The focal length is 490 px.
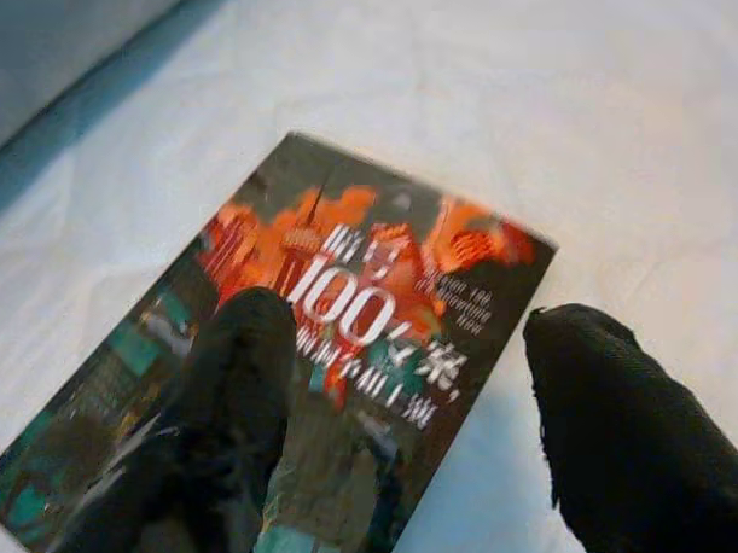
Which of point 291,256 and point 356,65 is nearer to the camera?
point 291,256

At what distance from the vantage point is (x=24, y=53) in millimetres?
233

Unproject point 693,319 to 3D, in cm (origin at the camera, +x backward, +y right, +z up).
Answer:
(-20.6, 13.8, -1.8)

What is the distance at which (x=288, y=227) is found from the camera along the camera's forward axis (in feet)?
0.73

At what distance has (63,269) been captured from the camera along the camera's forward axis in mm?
234

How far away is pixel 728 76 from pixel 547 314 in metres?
0.27

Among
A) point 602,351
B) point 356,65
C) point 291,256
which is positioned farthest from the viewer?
point 356,65

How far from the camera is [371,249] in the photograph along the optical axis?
0.21 meters

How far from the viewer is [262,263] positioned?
214 mm

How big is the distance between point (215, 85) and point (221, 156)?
0.06 m

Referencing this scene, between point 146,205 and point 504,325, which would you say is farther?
point 146,205

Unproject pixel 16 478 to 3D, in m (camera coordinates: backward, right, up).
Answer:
(-0.184, -0.131, -0.075)

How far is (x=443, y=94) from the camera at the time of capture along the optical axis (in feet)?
0.90

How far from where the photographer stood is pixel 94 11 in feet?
0.85

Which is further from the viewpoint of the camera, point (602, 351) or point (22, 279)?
point (22, 279)

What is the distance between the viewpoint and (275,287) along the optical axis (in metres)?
0.21

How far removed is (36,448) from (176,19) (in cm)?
26.3

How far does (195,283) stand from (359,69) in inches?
6.32

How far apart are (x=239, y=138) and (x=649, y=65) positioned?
0.771 feet

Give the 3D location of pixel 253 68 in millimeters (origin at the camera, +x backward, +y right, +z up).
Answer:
(-293, -69, 124)

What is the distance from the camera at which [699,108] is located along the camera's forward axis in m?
0.26

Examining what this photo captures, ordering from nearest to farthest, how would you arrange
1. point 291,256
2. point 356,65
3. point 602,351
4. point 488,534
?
point 602,351 < point 488,534 < point 291,256 < point 356,65

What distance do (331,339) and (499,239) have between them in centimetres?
8.3
